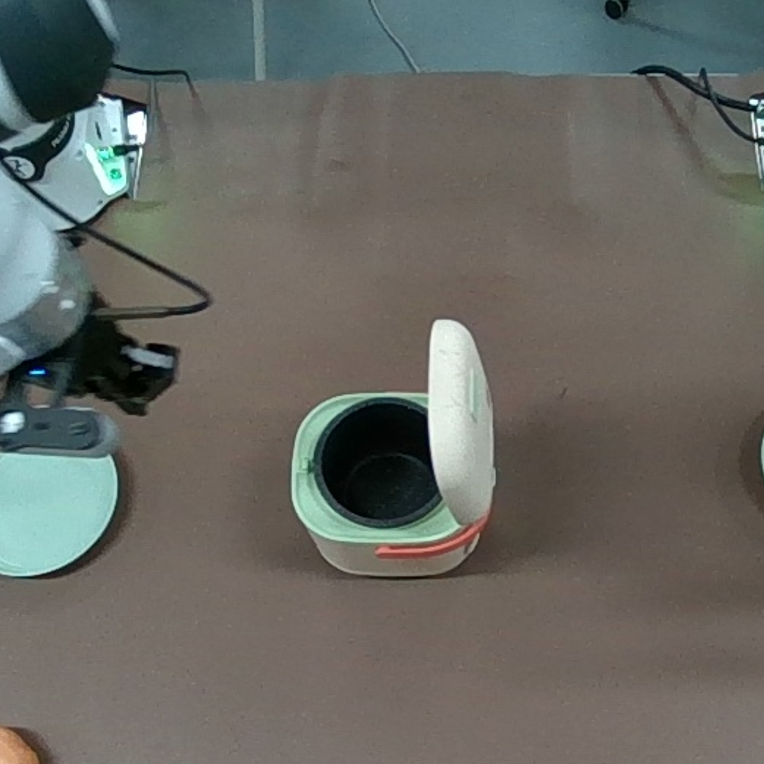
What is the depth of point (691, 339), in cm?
121.9
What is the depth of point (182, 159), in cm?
133.7
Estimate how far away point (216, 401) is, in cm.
120.1
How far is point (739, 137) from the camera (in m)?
1.325
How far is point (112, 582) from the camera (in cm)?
112.6
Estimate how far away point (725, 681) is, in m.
1.066
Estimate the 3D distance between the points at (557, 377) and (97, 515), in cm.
58.2
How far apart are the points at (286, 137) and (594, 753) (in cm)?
92.8
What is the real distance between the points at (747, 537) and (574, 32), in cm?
181.0
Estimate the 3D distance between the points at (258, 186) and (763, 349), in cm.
70.4
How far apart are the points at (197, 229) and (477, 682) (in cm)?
71.1
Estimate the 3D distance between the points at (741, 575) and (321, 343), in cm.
58.6
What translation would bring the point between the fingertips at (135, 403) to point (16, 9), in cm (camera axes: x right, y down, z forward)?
3.8, -16.0, -30.3
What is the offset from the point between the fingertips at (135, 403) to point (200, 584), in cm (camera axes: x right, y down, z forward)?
-3.4, 16.9, 33.9
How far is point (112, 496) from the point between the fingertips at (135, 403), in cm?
39.8
